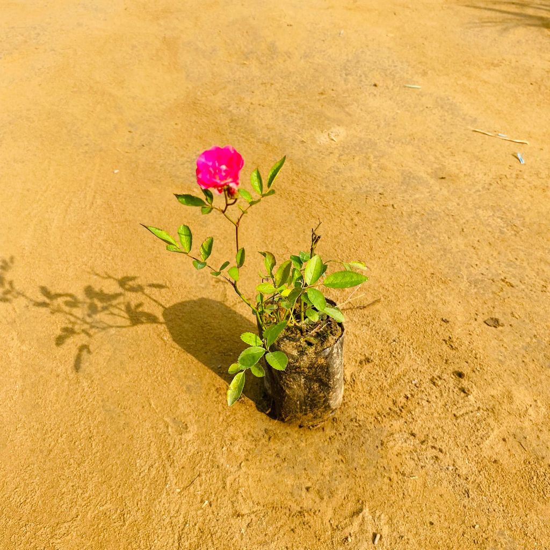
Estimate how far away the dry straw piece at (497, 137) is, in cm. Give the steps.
Edge pixels: (472, 129), (528, 144)
Actual size ≈ 11.4 cm
Size in pixels = sqrt((528 - 472)^2 + (144 - 129)^2) = 58 px
Focal length ≈ 730 px
Depth = focal length * actual size / size in pixels = 730 * 11.4 / 58 = 143.5 cm
